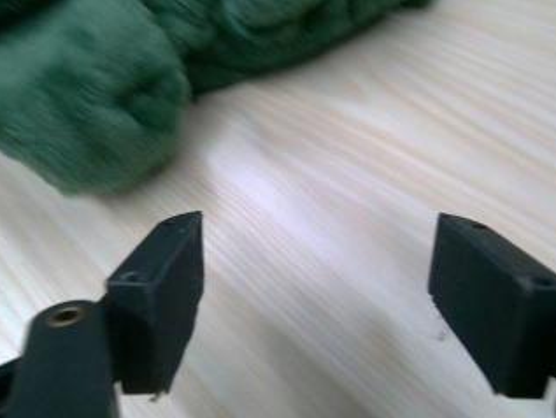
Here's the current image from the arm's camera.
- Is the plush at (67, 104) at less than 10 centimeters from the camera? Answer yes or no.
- No
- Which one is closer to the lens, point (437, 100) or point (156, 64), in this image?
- Point (156, 64)
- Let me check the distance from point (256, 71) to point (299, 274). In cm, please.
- 10.4 centimeters
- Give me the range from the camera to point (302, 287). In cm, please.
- 13.6 centimeters
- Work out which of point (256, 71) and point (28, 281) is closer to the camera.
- Point (28, 281)
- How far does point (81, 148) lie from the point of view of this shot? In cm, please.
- 13.5 centimeters
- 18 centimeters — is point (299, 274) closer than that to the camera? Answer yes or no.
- Yes
